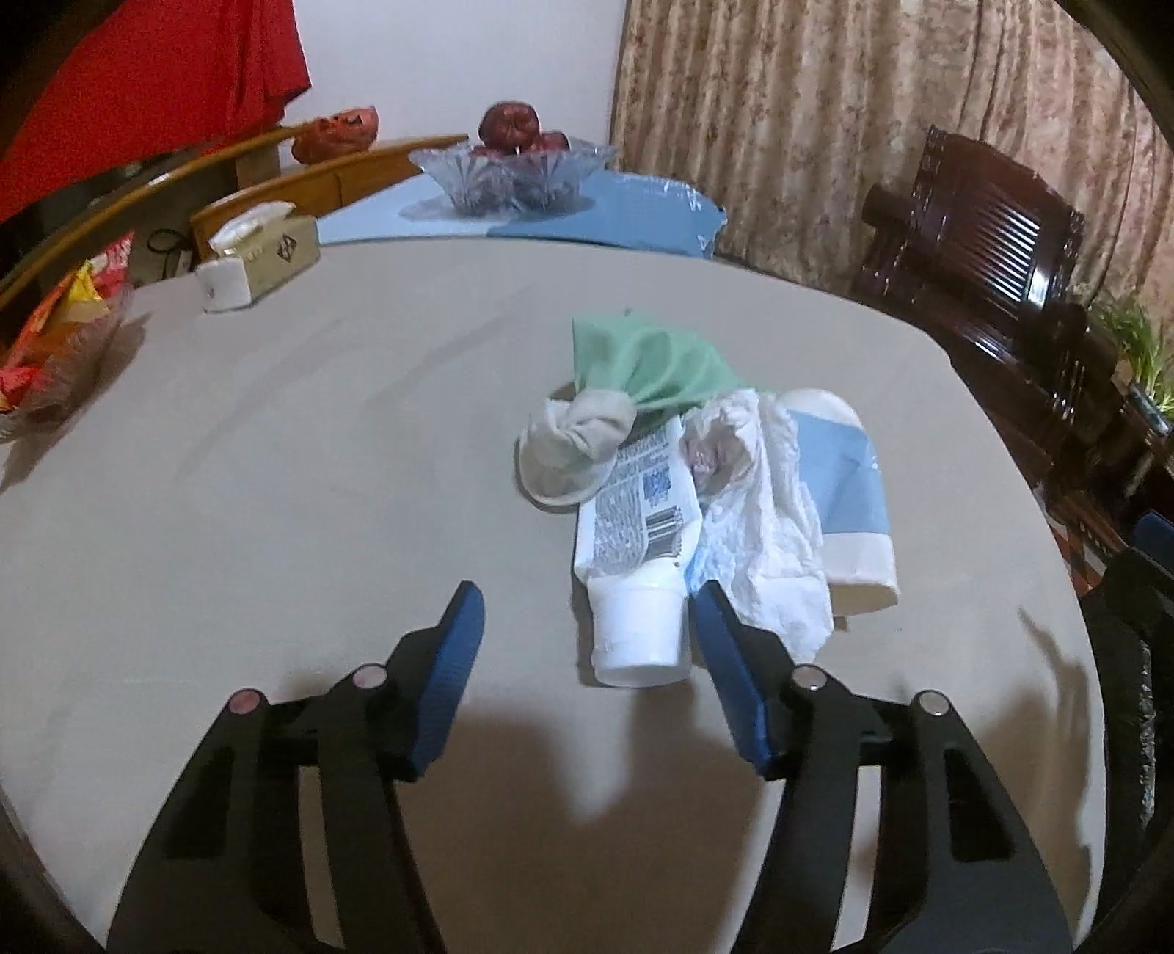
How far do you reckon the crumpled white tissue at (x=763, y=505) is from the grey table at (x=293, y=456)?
approximately 206mm
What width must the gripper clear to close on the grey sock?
approximately 34mm
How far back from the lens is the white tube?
approximately 145mm
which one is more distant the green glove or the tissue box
the tissue box
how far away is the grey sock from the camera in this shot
approximately 152mm
